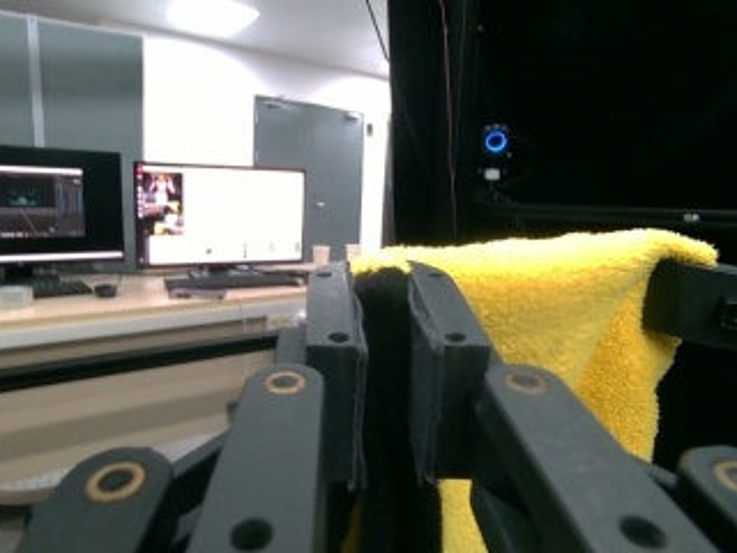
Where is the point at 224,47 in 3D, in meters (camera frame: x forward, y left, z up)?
(3.985, 1.186, 1.884)

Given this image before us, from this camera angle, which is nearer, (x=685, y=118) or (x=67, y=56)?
(x=685, y=118)

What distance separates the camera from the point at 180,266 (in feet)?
5.396

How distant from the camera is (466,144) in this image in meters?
1.465

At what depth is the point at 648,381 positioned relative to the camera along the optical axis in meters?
0.173

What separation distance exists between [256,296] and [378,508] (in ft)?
4.859

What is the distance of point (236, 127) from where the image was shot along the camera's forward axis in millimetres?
4169

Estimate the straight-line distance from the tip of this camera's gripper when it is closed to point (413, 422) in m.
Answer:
0.033

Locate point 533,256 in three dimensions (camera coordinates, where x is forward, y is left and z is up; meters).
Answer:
(0.137, -0.043, 0.005)

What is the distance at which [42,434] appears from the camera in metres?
1.177

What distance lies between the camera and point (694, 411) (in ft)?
3.872

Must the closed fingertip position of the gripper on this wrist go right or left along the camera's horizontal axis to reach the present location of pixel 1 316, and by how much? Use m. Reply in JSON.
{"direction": "left", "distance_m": 0.869}

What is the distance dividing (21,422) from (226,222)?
866mm

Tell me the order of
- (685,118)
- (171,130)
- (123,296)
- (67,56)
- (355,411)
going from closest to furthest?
1. (355,411)
2. (685,118)
3. (123,296)
4. (67,56)
5. (171,130)

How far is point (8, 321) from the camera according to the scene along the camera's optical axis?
108.5 centimetres

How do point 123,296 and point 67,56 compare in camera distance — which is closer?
point 123,296

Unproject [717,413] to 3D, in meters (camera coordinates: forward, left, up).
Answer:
(1.146, -0.750, -0.297)

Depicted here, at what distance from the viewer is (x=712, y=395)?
1.151 metres

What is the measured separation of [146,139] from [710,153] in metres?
1.683

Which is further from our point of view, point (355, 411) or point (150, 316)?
point (150, 316)

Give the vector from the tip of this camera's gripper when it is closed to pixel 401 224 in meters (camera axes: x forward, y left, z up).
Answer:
(1.361, -0.093, 0.158)

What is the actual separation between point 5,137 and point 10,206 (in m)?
0.299

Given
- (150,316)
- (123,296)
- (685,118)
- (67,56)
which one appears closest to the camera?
(685,118)

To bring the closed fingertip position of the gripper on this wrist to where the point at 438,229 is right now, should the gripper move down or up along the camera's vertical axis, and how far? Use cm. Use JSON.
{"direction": "up", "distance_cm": 14.7}

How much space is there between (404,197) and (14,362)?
108.5 cm

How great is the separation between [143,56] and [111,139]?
0.310 metres

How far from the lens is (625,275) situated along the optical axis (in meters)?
0.154
